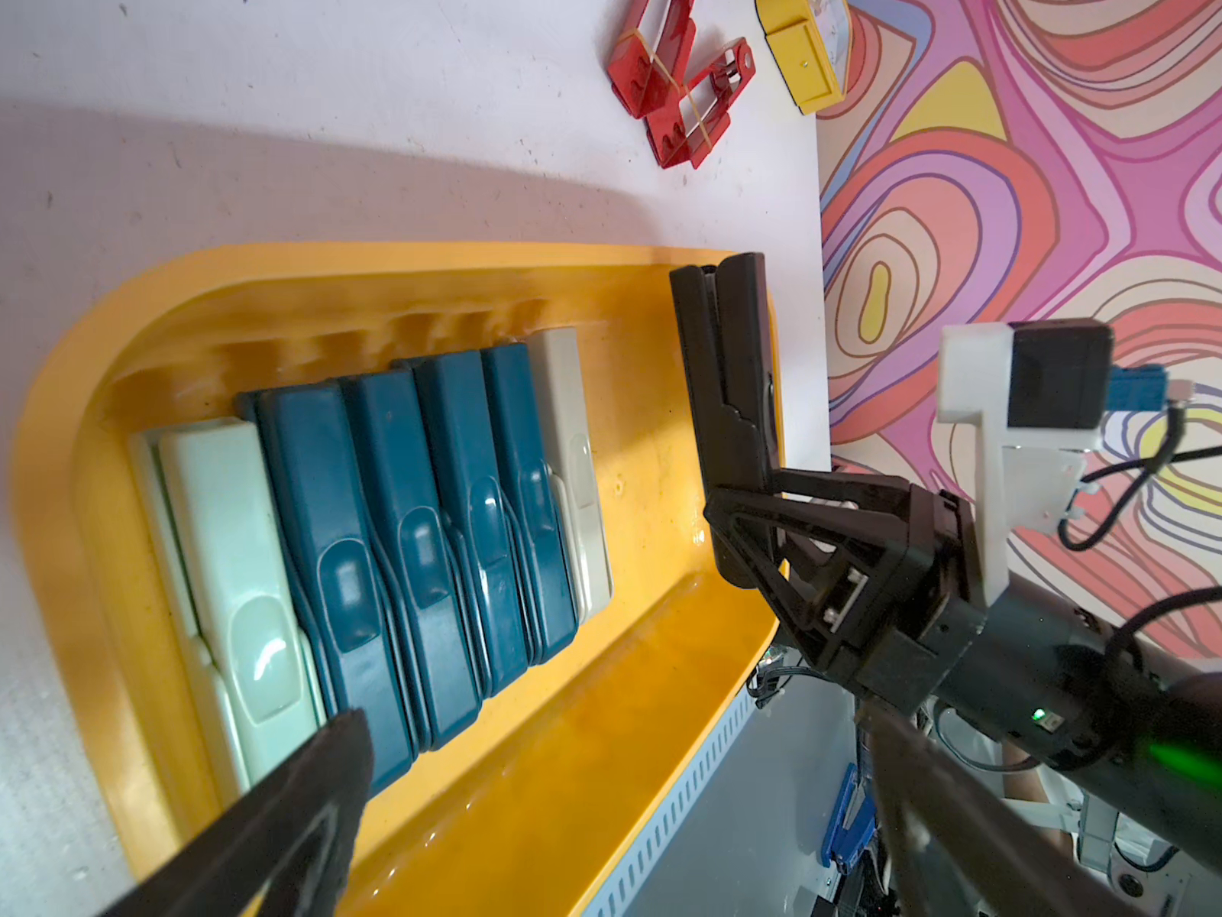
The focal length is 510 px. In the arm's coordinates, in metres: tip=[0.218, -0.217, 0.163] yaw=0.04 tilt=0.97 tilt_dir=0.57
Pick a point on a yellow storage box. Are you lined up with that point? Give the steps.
Yellow storage box: at (515, 813)
Going straight down, the gripper lands at: (336, 609)
Offset right in the image: about 0.082 m
Offset up in the image: about -0.113 m
Image right, in the arm's axes = (cos(yaw), sin(yaw)) = (cos(0.04), sin(0.04)) = (0.999, 0.040)
Image up, in the arm's axes = (-sin(yaw), cos(yaw)) = (-0.040, 0.999)
Move = offset right * image right + offset up * image up = 0.082 * (0.999, 0.040) + (-0.113) * (-0.040, 0.999) = (0.086, -0.110) m
New position = tip + move = (0.218, -0.217) + (0.086, -0.110) = (0.304, -0.327) m
Length of the move = sqrt(0.086^2 + (-0.110)^2) = 0.140 m
Lined up (within 0.02 m)? 0.140 >= 0.02, so no
